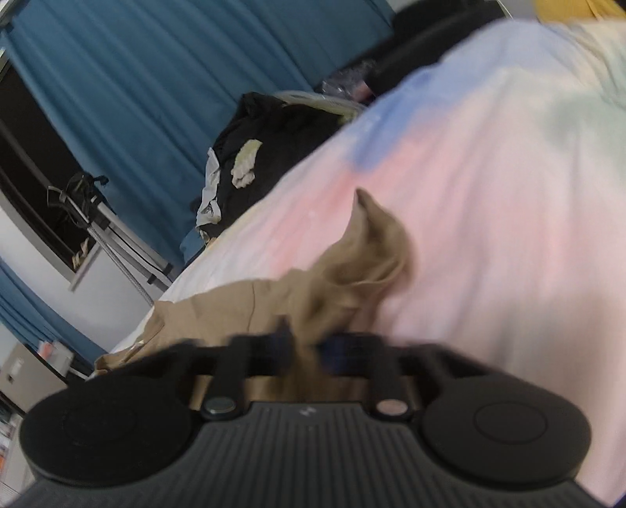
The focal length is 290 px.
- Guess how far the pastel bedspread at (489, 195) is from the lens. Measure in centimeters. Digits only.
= 15.5
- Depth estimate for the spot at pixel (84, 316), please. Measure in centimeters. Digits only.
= 141.7
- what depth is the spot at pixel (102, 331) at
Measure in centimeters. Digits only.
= 148.5
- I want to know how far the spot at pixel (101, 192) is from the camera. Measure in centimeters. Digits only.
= 95.0
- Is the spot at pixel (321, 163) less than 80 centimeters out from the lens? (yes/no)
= yes
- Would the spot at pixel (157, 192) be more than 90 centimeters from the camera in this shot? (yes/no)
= yes
